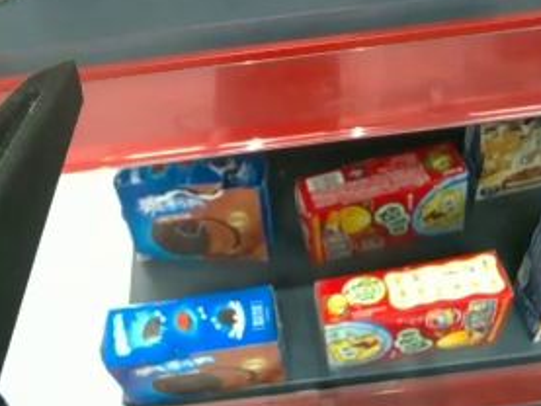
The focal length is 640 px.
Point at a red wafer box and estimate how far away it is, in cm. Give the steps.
Position in the image: (409, 311)
Edge pixels: (323, 326), (511, 293)
Size in pixels = sqrt((511 - 323)**2 + (326 - 293)**2) = 191 px
Physical size ~ 14.0 cm
Depth = focal length * physical size / size in pixels = 640 * 14.0 / 191 = 46.9 cm
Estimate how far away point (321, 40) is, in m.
0.224
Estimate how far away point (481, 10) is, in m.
0.228
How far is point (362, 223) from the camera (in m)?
0.538
